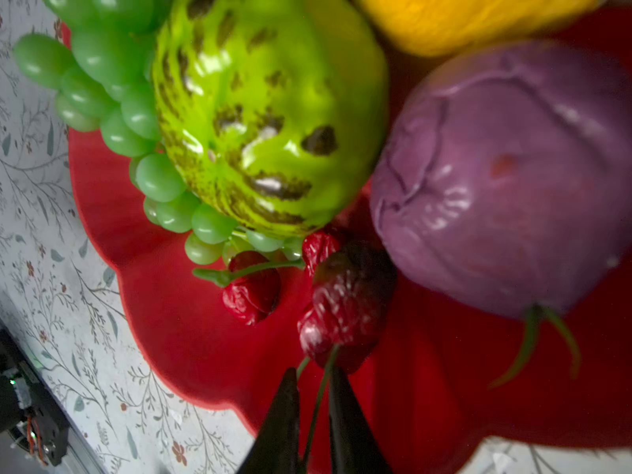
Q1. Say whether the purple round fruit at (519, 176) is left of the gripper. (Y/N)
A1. N

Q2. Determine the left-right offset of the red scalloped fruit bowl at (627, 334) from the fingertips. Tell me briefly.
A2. Roughly 7.0 cm right for the red scalloped fruit bowl at (627, 334).

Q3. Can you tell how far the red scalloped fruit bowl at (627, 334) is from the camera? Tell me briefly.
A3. About 5.9 cm from the camera.

